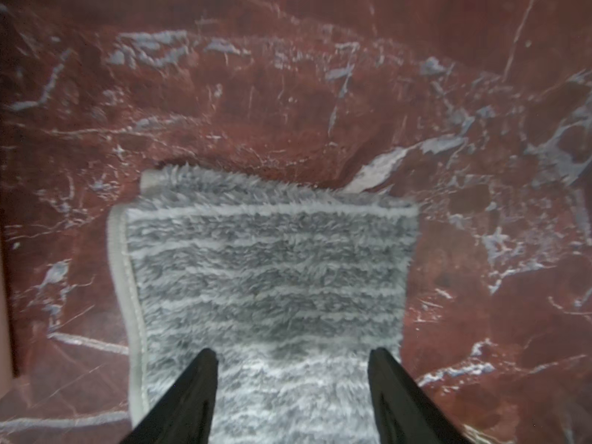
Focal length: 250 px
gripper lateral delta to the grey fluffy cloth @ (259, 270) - 16 mm left.
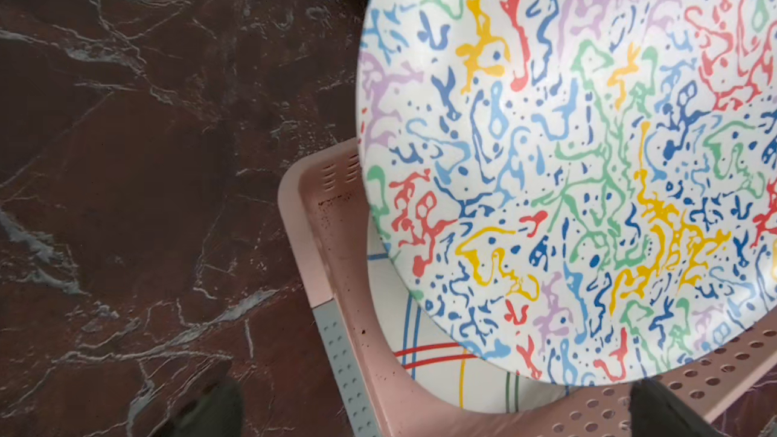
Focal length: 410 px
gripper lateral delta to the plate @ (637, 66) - 83 mm right.
